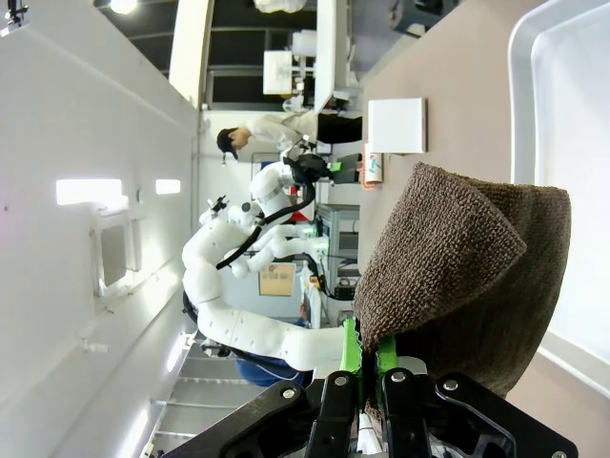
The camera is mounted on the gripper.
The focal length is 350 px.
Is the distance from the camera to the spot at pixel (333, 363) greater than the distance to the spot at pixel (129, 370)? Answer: no
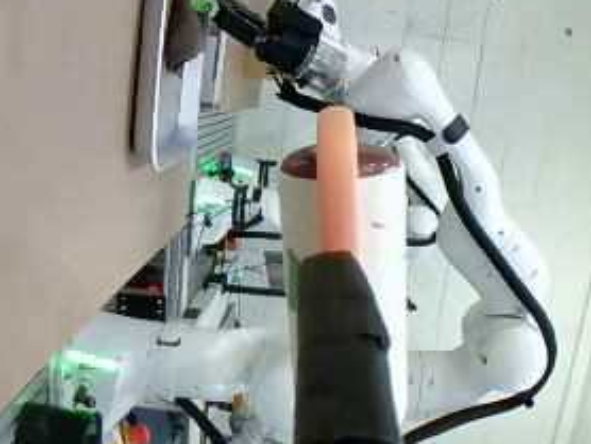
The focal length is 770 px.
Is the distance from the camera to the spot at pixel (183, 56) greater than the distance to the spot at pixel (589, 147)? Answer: no
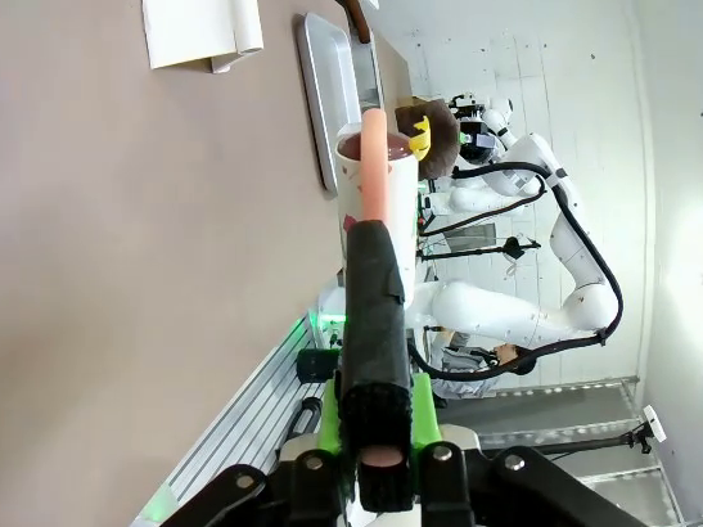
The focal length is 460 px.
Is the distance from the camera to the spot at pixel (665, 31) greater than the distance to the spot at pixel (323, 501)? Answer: yes
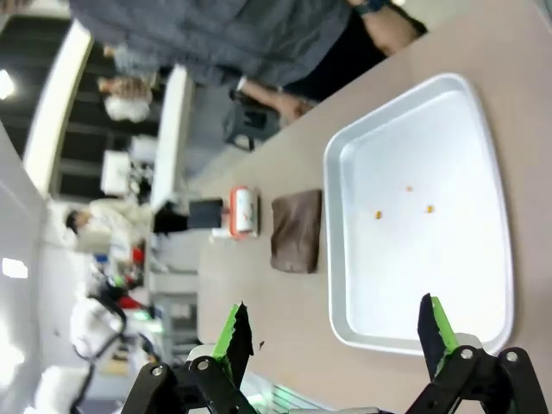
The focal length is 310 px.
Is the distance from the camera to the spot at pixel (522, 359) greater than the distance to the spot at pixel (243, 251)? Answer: no
